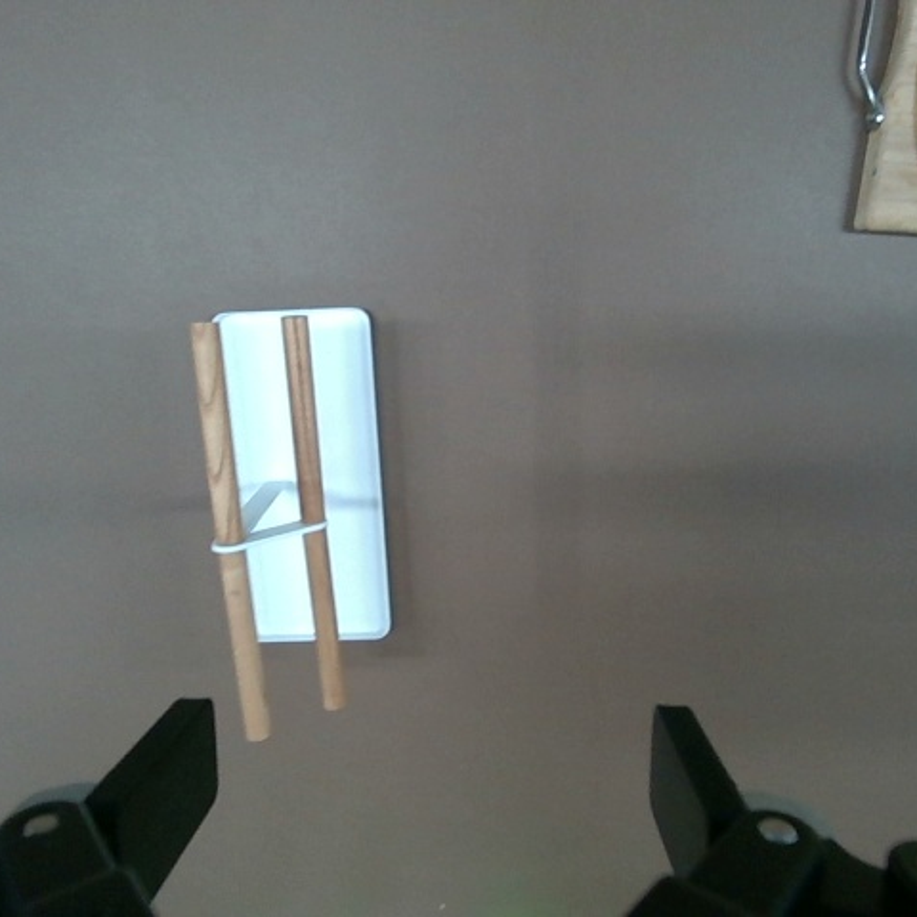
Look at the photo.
left/right shift for the flat white tray at (352, 461) (millimetres) = 79 to the left
the flat white tray at (352, 461) ahead of fingertips along the gripper's axis (millimetres) = 352
